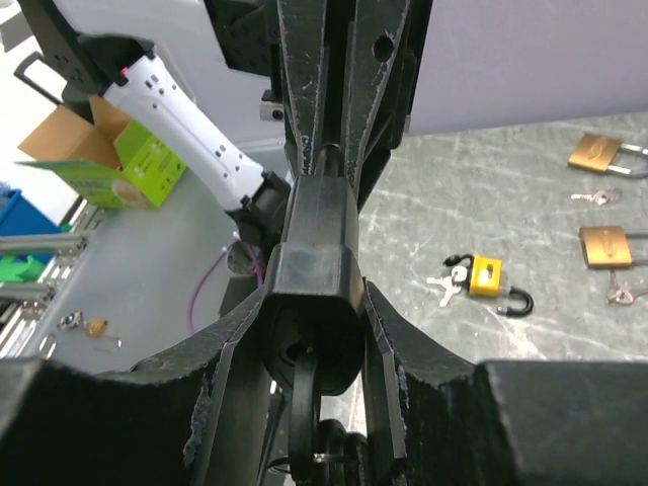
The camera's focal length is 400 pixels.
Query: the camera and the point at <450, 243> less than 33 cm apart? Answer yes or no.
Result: No.
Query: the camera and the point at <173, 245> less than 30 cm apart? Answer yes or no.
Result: No.
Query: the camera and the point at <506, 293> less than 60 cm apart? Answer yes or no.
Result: Yes.
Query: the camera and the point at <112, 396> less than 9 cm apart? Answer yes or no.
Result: Yes.
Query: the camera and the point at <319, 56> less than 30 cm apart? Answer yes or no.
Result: Yes.
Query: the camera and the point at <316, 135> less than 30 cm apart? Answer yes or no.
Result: Yes.
